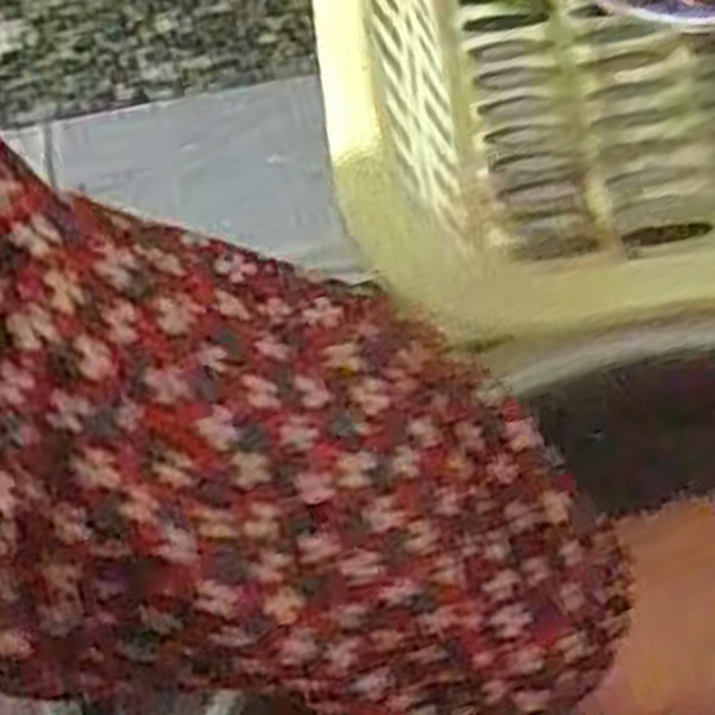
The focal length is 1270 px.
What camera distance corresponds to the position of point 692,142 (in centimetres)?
42.5

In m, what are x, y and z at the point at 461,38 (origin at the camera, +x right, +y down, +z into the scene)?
(0.037, -0.113, 0.448)

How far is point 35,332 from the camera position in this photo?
24.8 cm

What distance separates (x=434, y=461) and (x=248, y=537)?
0.165 feet

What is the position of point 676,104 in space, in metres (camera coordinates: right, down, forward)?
(0.110, -0.087, 0.431)

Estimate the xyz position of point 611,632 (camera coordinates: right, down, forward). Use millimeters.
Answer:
(71, 77, 350)

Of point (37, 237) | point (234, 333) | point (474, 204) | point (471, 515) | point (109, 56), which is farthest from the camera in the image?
point (109, 56)

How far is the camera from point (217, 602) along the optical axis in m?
0.274

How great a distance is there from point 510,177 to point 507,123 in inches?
0.82

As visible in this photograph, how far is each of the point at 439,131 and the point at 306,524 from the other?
0.173 metres

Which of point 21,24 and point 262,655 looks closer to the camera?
point 262,655

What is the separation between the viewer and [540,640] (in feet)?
1.079

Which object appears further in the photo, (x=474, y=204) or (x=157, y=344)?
(x=474, y=204)

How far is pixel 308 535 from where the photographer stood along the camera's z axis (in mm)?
285

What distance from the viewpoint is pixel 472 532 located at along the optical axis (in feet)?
1.025

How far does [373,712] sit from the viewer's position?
32.3 cm

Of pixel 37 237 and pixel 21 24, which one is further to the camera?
pixel 21 24

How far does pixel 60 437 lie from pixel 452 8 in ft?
0.853

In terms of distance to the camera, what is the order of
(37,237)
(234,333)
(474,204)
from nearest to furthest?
(37,237), (234,333), (474,204)

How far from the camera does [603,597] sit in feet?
1.136

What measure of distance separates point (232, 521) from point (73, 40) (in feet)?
0.840

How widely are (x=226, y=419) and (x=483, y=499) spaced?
0.262ft

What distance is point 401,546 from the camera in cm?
29.7
